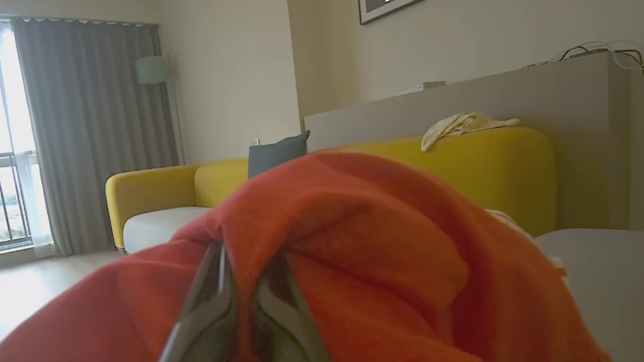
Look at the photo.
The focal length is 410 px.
Roughly how much farther back than the surface at <551, 329> is the surface at <518, 57>? 1.66 metres.
I'd like the distance from the camera to the surface at <177, 130>. 3.54 metres.
So how much further back is the surface at <330, 45> than the surface at <343, 119>, then? 0.40 metres.
What's the depth to the surface at <82, 199>? 3.03 metres.
